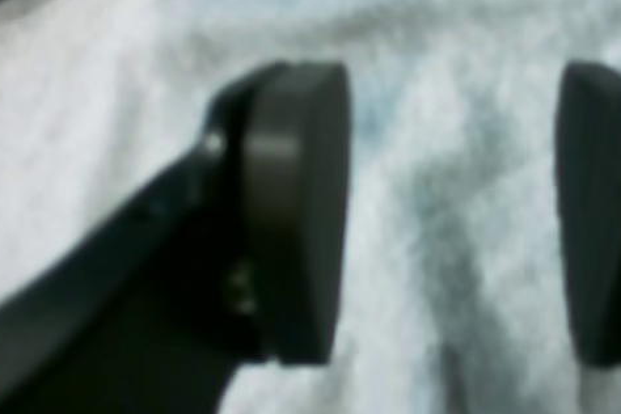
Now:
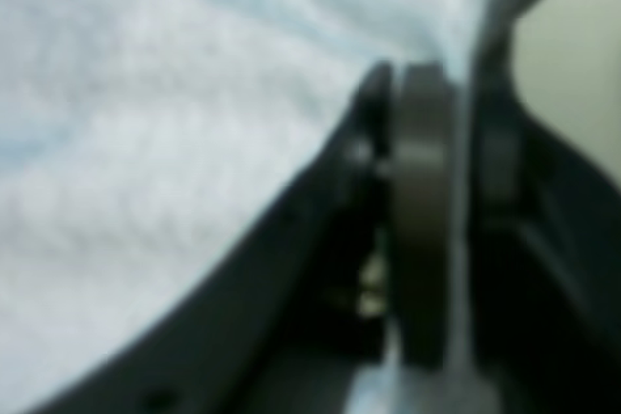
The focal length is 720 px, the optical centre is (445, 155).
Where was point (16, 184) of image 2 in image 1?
hidden
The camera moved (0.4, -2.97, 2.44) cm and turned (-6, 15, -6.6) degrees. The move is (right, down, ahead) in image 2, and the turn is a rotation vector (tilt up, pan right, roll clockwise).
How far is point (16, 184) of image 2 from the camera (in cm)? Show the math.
In image 1: hidden, so can't triangulate
Depth by eye ≈ 16.7 cm
